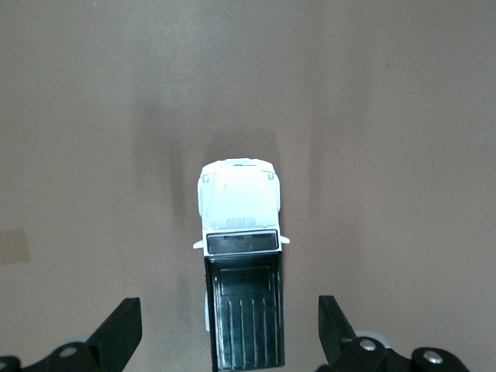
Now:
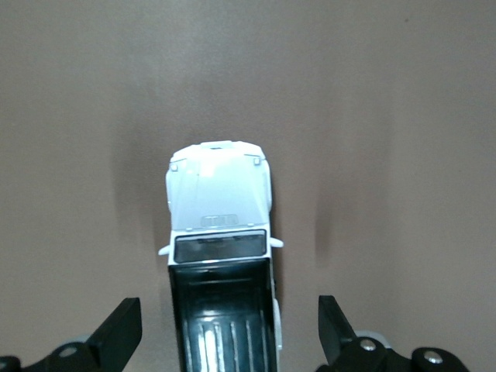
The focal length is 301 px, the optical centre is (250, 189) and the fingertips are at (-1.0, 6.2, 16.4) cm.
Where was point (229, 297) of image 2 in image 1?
[250, 281]
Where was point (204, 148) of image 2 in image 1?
[228, 164]
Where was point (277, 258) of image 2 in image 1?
[283, 250]
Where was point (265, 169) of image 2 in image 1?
[276, 182]
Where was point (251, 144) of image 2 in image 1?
[265, 161]
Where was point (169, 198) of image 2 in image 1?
[200, 203]
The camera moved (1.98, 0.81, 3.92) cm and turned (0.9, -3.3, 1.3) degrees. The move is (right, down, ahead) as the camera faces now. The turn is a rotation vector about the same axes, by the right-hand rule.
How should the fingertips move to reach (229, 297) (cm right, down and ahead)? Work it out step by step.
Match in image 1: (250, 281)
Lens distortion: small
Corrected for the turn = (250, 281) rotated by (-0.9, 3.3, -1.3) degrees = (270, 286)
Shift in x = 270 − 229 = 41 px
Pixels from centre = 270 − 250 = 20 px
Depth = (focal length × move right − pixels from centre × move ahead) ÷ shift = (301 × 1.98 − 20 × 3.92) ÷ 41 = (595.98 − 78.4) ÷ 41 = 517.58 ÷ 41 = 12.6 cm
Right of the camera = (x − centre x) × depth ÷ focal length = (229 − 250) × 12.6 ÷ 301 = -0.9 cm
Down from the camera = (y − centre y) × depth ÷ focal length = (297 − 189) × 12.6 ÷ 301 = 4.5 cm
Offset = (right, down, depth) − fingertips = (-0.9, 4.5, 12.6) − (-1.0, 6.2, 16.4) = (0.1, -1.7, -3.8) cm
Between the fingers? no
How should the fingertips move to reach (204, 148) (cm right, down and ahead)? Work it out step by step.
Match in image 1: (228, 164)
Lens distortion: small
Corrected for the turn = (228, 164) rotated by (-0.9, 3.3, -1.3) degrees = (245, 169)
Shift in x = 245 − 204 = 41 px
Pixels from centre = 245 − 250 = -5 px
Depth = (focal length × move right − pixels from centre × move ahead) ÷ shift = (301 × 1.98 − (-5) × 3.92) ÷ 41 = (595.98 − (-19.6)) ÷ 41 = 615.58 ÷ 41 = 15.0 cm
Right of the camera = (x − centre x) × depth ÷ focal length = (204 − 250) × 15.0 ÷ 301 = -2.3 cm
Down from the camera = (y − centre y) × depth ÷ focal length = (148 − 189) × 15.0 ÷ 301 = -2.0 cm
Offset = (right, down, depth) − fingertips = (-2.3, -2.0, 15.0) − (-1.0, 6.2, 16.4) = (-1.3, -8.2, -1.4) cm
Between the fingers? no
